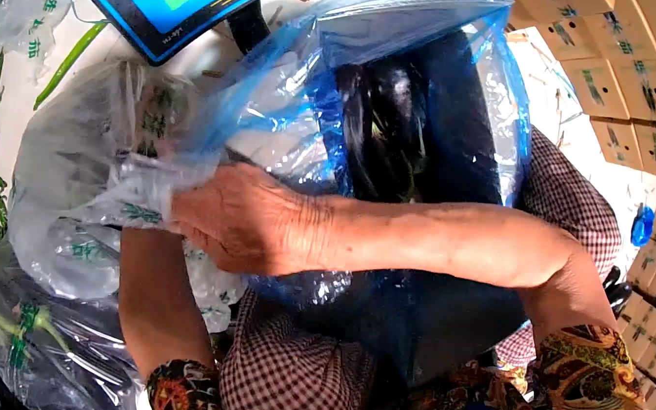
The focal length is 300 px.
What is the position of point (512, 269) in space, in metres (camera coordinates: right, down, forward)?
(0.137, 0.044, 0.188)

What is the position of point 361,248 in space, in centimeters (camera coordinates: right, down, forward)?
(2.2, 2.8, 19.4)

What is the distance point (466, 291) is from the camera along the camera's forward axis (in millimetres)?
274

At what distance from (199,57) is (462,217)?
20.19 inches

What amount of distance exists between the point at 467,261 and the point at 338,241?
0.093 m

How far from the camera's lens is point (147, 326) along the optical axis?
0.220 metres

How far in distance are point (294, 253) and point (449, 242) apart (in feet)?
0.346

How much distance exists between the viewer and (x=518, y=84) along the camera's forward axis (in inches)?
11.03

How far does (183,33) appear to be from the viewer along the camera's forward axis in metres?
0.210

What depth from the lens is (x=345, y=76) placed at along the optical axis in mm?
322

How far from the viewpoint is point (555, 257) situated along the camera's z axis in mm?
179

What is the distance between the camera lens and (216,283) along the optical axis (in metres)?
0.324

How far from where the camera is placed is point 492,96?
0.840 ft

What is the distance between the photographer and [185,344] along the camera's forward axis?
23.1 centimetres

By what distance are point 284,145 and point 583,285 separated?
271 millimetres

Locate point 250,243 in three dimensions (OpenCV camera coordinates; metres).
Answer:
(-0.049, 0.024, 0.185)
